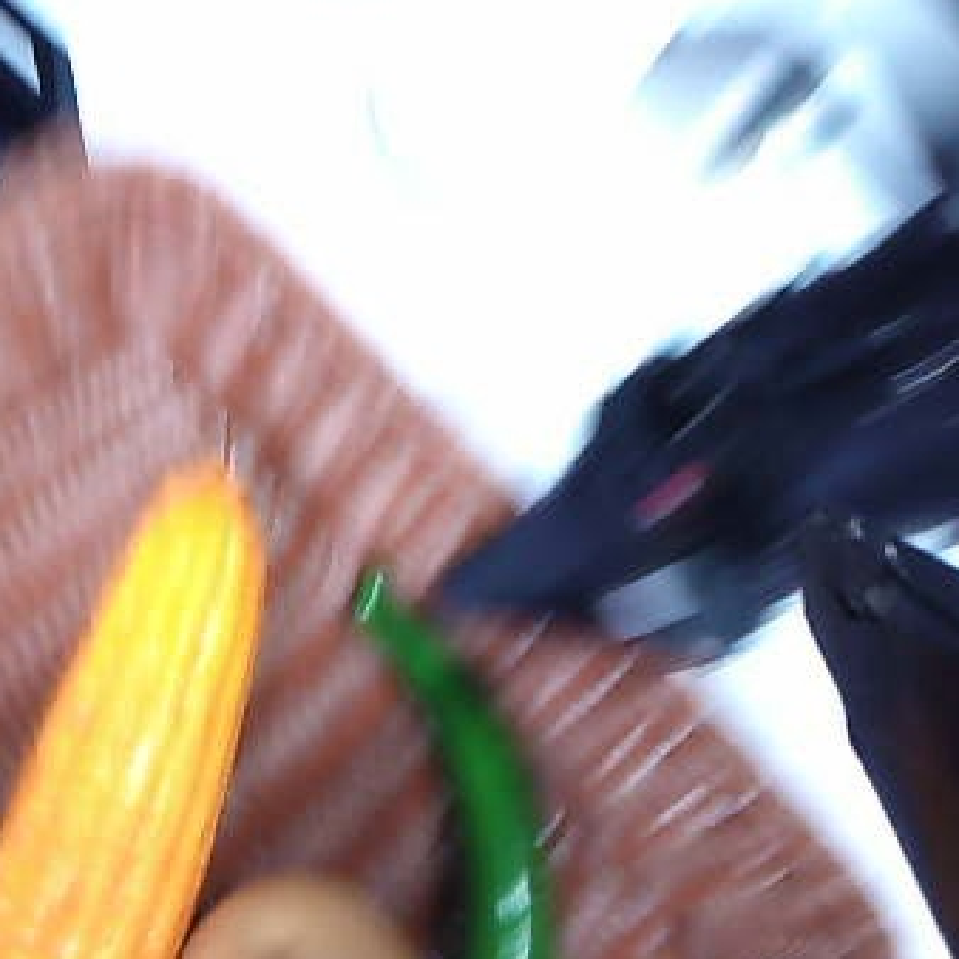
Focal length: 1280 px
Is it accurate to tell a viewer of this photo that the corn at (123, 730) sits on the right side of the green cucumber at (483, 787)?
No
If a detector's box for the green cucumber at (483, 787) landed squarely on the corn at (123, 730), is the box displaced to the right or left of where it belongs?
Left
